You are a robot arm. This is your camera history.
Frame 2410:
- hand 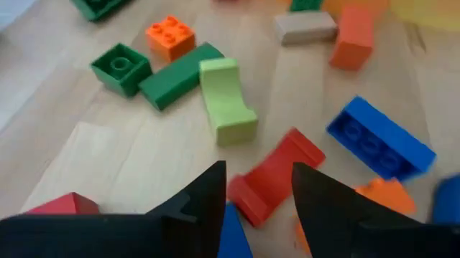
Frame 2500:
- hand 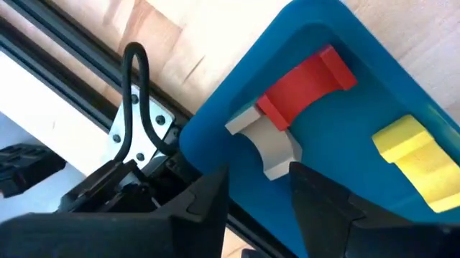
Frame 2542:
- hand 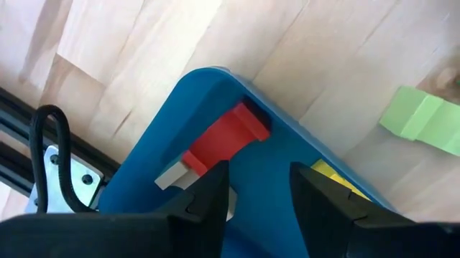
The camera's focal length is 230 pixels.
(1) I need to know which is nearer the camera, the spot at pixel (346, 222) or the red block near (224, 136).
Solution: spot at pixel (346, 222)
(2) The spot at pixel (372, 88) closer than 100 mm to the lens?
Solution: No.
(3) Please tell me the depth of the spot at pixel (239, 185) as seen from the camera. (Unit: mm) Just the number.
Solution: 205
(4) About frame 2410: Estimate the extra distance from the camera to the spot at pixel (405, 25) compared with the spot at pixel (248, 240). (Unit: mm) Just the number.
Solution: 124
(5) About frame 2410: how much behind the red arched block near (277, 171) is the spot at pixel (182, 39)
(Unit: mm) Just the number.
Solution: 49
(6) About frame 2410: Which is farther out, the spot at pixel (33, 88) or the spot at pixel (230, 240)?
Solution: spot at pixel (33, 88)
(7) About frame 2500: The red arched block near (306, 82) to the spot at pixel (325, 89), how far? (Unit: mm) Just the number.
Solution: 14
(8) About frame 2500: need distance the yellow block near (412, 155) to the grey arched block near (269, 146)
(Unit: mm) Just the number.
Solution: 97
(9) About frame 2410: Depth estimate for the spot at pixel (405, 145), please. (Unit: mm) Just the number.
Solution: 155
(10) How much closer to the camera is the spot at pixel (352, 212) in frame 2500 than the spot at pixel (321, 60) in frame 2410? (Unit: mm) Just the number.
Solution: 172
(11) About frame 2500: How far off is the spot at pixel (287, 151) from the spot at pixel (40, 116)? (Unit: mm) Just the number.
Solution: 316
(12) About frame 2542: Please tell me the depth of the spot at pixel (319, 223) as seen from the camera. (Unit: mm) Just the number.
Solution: 74
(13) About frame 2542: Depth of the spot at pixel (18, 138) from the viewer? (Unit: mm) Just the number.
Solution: 194
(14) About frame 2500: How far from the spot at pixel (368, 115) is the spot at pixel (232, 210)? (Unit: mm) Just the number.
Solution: 162
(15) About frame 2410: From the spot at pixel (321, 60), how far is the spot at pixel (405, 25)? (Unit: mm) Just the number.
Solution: 133
